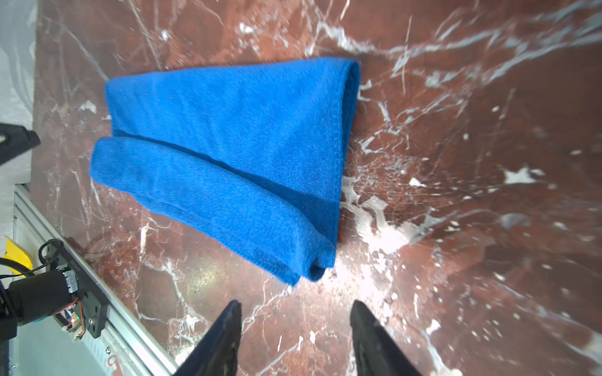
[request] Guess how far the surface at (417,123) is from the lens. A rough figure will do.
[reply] 5 inches
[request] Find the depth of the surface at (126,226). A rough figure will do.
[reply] 12 inches
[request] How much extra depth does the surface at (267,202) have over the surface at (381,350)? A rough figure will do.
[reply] 4 inches
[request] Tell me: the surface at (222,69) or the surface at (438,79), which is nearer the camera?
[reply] the surface at (438,79)
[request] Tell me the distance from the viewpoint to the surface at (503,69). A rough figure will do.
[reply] 5 inches
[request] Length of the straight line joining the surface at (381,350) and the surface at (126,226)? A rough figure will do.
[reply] 14 inches
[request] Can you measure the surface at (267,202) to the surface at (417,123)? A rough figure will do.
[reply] 5 inches
